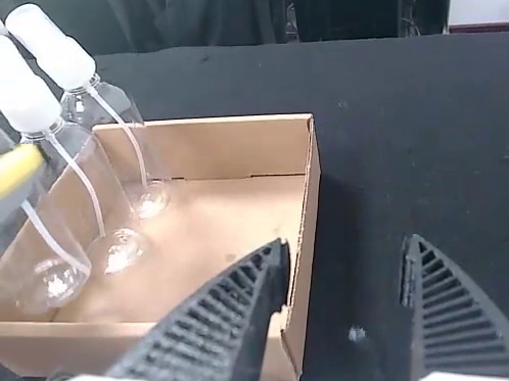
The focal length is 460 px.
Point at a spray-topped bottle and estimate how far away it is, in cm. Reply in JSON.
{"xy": [92, 102], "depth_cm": 25.3}
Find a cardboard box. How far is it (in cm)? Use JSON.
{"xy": [246, 172], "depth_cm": 31.3}
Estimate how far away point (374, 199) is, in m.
0.290
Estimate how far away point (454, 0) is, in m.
1.584
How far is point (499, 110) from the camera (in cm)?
33.1
